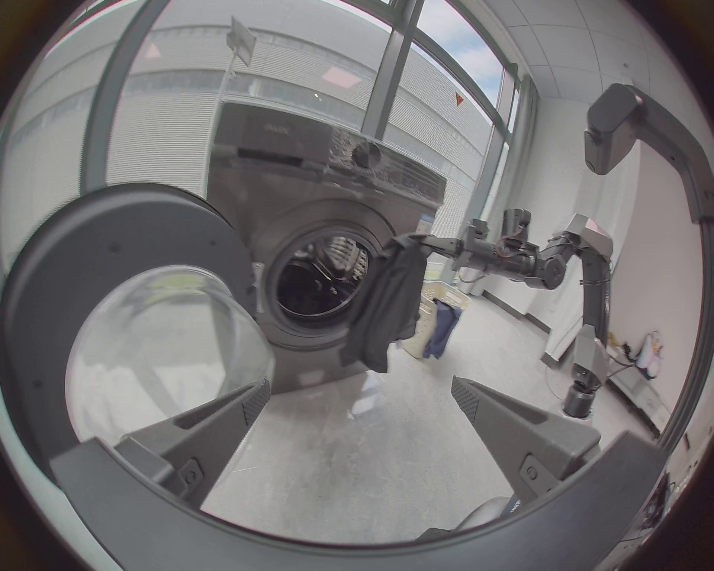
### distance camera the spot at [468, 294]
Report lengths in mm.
2225

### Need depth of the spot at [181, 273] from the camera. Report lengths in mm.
169

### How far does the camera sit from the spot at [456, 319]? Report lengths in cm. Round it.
82

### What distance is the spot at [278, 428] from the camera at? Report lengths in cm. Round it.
53

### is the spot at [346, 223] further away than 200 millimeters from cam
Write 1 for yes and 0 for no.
1

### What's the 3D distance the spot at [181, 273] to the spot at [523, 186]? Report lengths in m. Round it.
2.90

